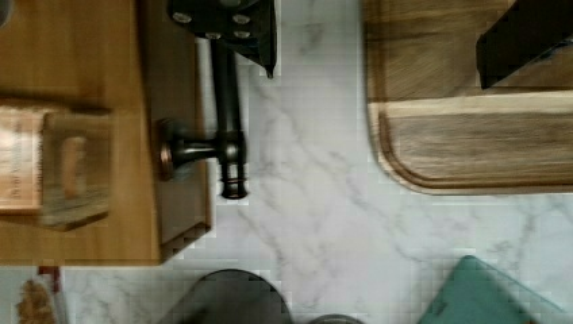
Prompt: Give the pixel coordinates of a white marble counter. Don't guess: give 'NOT_FOUND' if it isn't shown.
Response: (318, 203)

Prompt: More than 6 in between the camera and point (384, 105)?
Response: Yes.

Prompt: Find a long black metal bar handle. Give the pixel, then the depth in inches. Don't guess: give 'NOT_FOUND' if it isn't shown.
Response: (226, 101), 13.2 in

Prompt: I'd like the distance from the camera to point (426, 39). Use inches.
Response: 14.9

